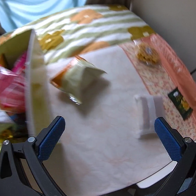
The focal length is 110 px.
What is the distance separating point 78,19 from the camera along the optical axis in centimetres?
72.4

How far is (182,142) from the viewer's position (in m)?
0.058

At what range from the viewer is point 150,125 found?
230 millimetres

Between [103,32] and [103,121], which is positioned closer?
[103,121]

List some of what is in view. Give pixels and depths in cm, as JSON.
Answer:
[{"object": "orange floral runner", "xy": [170, 78], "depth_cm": 29.2}, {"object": "yellow-green cardboard box", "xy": [37, 85], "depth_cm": 20.5}, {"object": "pale green bag", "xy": [79, 78], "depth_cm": 24.0}, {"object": "white pack", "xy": [146, 112], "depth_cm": 23.9}, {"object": "dark green packet", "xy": [180, 106], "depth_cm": 25.0}, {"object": "table", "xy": [103, 154], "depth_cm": 22.4}]

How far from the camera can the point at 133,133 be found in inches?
9.39

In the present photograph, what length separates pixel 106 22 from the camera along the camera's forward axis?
70.2cm

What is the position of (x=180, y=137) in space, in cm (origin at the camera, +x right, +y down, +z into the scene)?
(6.7, 3.6, 6.4)

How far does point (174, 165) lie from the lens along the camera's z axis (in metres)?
0.187

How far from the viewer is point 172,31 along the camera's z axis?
57.2 centimetres

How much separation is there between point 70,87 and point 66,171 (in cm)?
20.9

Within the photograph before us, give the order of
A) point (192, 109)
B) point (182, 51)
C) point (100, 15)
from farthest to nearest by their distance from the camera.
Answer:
point (100, 15), point (182, 51), point (192, 109)

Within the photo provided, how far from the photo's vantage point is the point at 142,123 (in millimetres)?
238

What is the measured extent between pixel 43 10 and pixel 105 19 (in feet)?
2.908

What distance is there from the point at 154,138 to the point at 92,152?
159mm

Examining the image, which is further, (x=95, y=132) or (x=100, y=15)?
(x=100, y=15)

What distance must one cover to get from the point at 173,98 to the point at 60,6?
4.920 feet

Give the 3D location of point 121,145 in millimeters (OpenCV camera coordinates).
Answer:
(53, 114, 229)
